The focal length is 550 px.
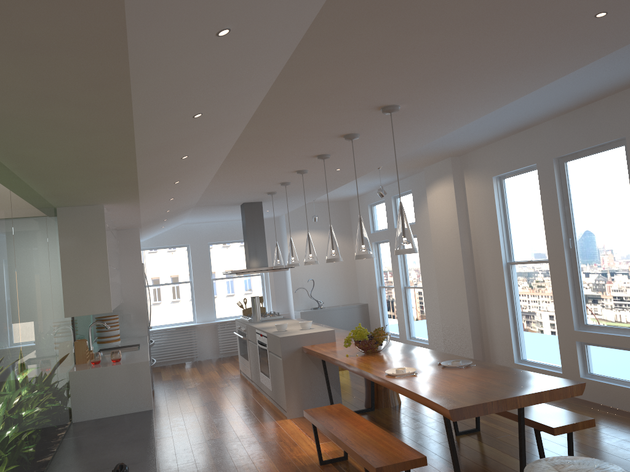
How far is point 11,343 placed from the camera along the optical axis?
9.61 feet

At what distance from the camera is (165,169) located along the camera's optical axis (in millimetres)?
4046

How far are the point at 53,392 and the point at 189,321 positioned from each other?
615 cm

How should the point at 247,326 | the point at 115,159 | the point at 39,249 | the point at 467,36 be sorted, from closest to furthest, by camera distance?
1. the point at 467,36
2. the point at 115,159
3. the point at 39,249
4. the point at 247,326

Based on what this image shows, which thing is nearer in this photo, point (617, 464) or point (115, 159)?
point (115, 159)

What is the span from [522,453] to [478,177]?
383 centimetres

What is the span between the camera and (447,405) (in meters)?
2.93

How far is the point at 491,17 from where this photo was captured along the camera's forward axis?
2.39 meters

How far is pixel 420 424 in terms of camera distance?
491cm

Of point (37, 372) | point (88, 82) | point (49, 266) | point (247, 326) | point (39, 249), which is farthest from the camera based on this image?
point (247, 326)

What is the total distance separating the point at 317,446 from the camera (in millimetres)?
4165

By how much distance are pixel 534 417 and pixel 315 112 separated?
247 cm

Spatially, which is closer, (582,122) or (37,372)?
(37,372)

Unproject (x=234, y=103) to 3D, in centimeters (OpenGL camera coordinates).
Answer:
(-45, 73, -301)

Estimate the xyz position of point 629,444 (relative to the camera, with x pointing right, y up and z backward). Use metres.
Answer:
(2.29, -1.52, -3.96)

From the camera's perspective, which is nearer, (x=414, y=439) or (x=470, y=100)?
(x=470, y=100)

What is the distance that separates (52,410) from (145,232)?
183 inches

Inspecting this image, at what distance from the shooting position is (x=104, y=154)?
122 inches

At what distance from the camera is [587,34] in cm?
270

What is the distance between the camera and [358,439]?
3.50 metres

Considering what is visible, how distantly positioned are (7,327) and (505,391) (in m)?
2.74

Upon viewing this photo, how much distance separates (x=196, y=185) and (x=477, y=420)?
11.5ft

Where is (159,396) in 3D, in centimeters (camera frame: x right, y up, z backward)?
(-206, -213, -724)
